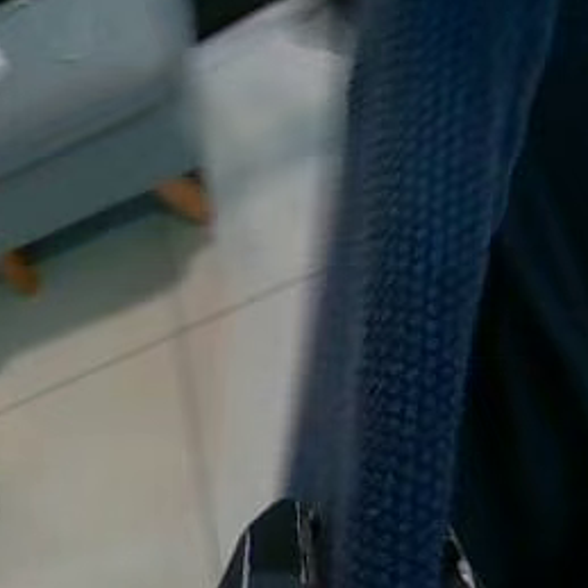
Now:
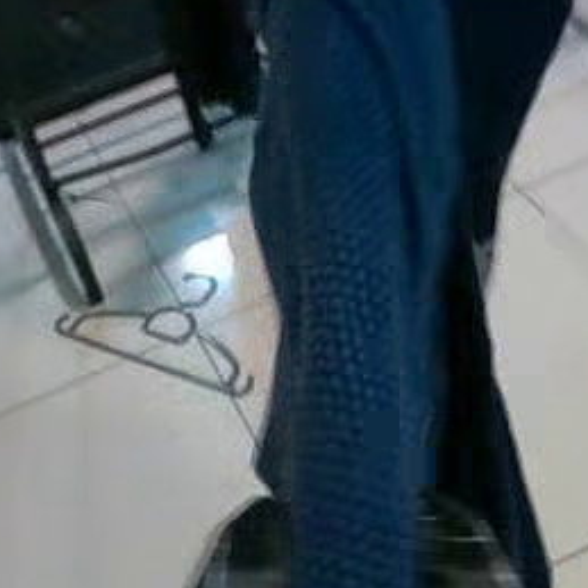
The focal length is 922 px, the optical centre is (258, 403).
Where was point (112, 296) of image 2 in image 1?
hidden
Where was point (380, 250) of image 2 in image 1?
on the gripper
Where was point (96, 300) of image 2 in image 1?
hidden
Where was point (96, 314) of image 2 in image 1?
hidden
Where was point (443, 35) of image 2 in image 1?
on the gripper
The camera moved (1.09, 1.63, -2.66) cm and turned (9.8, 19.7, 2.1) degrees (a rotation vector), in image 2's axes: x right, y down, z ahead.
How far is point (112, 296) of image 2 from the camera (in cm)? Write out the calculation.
Same point in image 1: hidden, so can't triangulate
Estimated depth ~ 143.6 cm
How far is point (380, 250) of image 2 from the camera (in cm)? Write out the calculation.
Same point in image 1: it moves with the camera, so can't triangulate
Estimated depth ~ 8.1 cm
